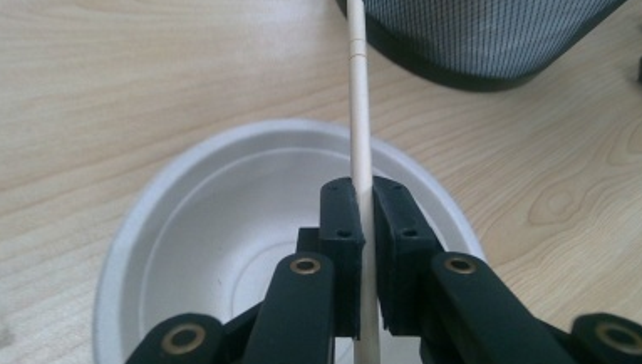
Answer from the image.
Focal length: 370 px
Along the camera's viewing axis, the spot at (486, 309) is 5.9 cm out.
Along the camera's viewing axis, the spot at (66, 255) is 14.9 cm out.
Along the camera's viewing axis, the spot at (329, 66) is 23.5 cm out.
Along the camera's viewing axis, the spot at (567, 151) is 25.1 cm out.
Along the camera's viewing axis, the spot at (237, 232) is 16.4 cm out.
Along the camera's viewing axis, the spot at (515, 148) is 24.0 cm out.
